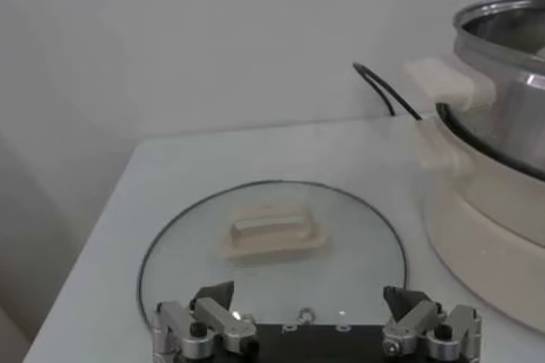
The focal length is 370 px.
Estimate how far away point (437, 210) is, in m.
0.363
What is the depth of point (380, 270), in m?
0.369
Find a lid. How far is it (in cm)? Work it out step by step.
Location: (290, 238)
Edge pixels: (151, 247), (404, 256)
Span in the image = √((404 - 151)² + (256 - 247)²) = 253 px
Real span ≈ 27.5 cm
Distance = focal length · real span / span in the image = 370 · 27.5 / 253 = 40.2 cm
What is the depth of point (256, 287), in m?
0.362
